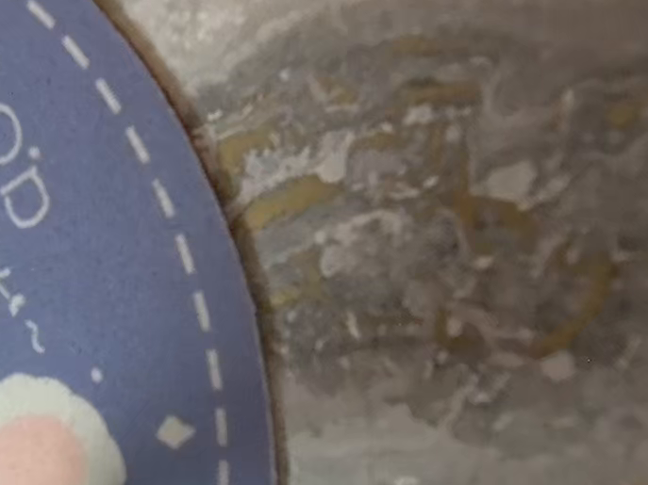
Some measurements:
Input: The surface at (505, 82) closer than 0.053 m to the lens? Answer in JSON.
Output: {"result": false}
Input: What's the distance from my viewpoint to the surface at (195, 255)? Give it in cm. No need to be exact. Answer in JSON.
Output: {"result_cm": 9}
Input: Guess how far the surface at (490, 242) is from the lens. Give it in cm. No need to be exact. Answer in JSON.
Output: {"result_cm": 8}
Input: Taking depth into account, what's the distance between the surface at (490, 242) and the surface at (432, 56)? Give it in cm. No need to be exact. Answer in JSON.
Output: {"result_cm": 2}
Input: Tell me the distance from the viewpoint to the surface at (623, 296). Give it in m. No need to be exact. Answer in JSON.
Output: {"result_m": 0.08}
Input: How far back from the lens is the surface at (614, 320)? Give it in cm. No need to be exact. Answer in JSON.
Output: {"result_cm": 8}
